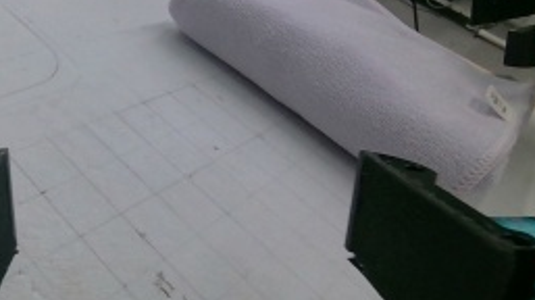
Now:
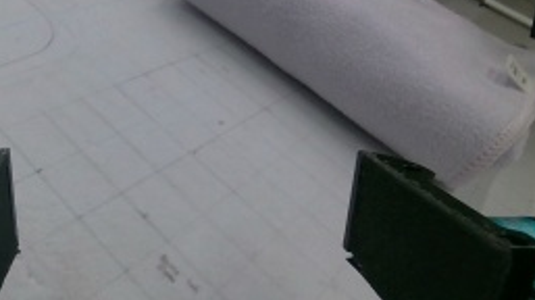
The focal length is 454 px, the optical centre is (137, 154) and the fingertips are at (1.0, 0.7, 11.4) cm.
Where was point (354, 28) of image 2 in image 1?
[341, 59]
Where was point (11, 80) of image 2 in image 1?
[18, 107]
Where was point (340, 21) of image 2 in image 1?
[328, 54]
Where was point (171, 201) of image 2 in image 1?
[168, 221]
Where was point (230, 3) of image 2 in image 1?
[224, 36]
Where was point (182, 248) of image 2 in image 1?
[177, 266]
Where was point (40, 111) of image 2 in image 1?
[45, 136]
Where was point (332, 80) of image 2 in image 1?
[321, 108]
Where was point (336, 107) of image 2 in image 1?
[326, 134]
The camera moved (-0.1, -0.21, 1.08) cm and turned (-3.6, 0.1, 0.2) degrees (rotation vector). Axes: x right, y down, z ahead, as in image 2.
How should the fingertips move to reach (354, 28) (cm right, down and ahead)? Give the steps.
In image 1: (341, 59)
Lens distortion: small, but there's too little parallax to triangulate reliably
Depth: about 21.9 cm
Right of the camera = (x - centre x) * depth / focal length = (354 - 137) * 21.9 / 454 = 10.5 cm
Down from the camera = (y - centre y) * depth / focal length = (28 - 154) * 21.9 / 454 = -6.1 cm
Offset = (right, down, depth) - fingertips = (10.5, -6.1, 21.9) - (1.0, 0.7, 11.4) = (9.5, -6.8, 10.5) cm
Between the fingers? no
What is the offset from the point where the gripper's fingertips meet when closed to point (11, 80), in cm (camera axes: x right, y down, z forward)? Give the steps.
In image 1: (18, 107)
Lens distortion: small
Corrected for the turn = (18, 107) rotated by (3.6, -0.1, -0.2) degrees = (16, 78)
Parallax in x = 16 - 11 = 5 px, too small to triangulate
Depth: about 19.1 cm
Right of the camera = (x - centre x) * depth / focal length = (11 - 137) * 19.1 / 454 = -5.3 cm
Down from the camera = (y - centre y) * depth / focal length = (80 - 154) * 19.1 / 454 = -3.1 cm
Offset = (right, down, depth) - fingertips = (-5.3, -3.1, 19.1) - (1.0, 0.7, 11.4) = (-6.3, -3.8, 7.7) cm
Between the fingers? no
